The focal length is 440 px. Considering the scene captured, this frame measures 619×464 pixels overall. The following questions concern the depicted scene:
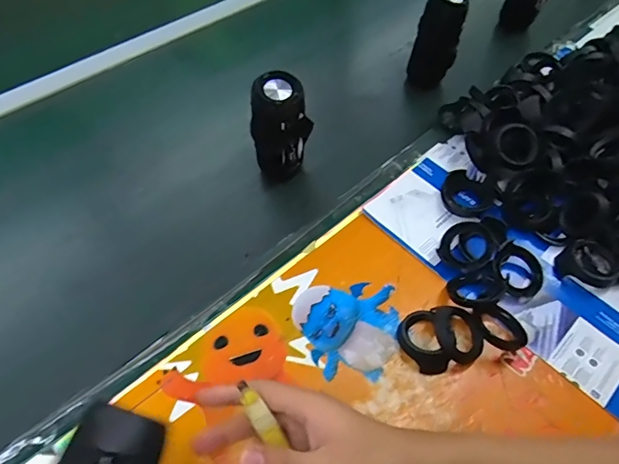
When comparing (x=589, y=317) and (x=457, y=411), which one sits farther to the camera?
(x=589, y=317)

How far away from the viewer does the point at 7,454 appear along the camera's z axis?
413 mm

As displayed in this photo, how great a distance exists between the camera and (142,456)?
11.87 inches

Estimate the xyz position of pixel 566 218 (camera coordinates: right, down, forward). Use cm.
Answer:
(33.6, -1.8, 57.1)

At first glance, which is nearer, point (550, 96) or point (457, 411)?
point (457, 411)

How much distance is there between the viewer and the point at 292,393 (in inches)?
14.07

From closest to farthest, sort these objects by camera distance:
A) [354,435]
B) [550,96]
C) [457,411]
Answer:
[354,435], [457,411], [550,96]

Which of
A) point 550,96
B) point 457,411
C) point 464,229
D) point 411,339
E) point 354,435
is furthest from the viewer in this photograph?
point 550,96

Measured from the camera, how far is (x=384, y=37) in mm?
1202

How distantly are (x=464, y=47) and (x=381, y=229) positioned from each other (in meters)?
0.710

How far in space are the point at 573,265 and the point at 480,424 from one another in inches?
8.62

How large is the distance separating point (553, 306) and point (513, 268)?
0.210 ft

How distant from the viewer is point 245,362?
469mm

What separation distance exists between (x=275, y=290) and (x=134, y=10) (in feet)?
4.420

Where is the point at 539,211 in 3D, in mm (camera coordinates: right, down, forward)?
(289, -26, 551)

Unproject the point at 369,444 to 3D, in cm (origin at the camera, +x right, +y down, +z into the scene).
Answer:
(4.6, 16.3, 33.9)

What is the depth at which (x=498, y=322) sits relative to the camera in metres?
0.495

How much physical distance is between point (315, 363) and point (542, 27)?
790mm

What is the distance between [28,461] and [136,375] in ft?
0.371

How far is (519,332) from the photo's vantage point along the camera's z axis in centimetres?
48.4

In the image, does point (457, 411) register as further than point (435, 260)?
No

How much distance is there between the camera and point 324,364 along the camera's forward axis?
1.533ft

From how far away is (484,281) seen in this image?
511 millimetres
